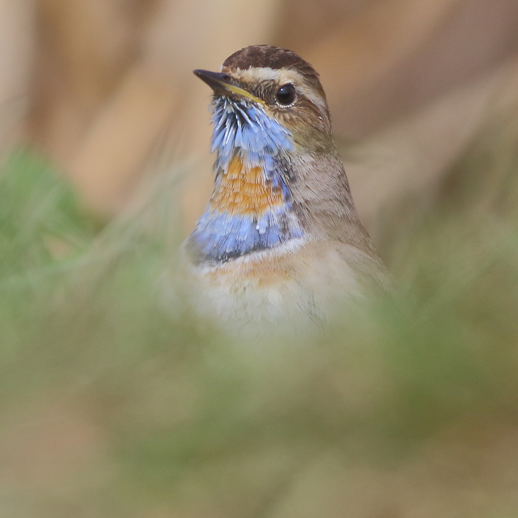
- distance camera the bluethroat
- 11.5 in
